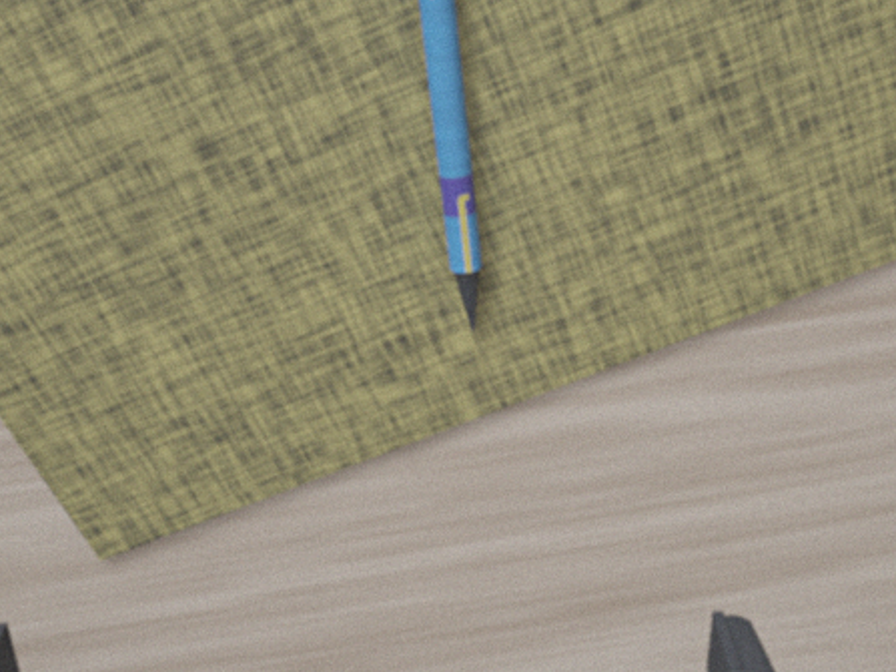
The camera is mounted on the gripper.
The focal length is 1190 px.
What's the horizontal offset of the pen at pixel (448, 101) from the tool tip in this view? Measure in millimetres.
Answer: right: 8mm
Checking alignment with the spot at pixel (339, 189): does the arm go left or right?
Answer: left
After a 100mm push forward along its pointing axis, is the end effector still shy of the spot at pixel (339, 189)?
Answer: yes
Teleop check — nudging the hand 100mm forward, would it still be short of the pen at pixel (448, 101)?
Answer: yes
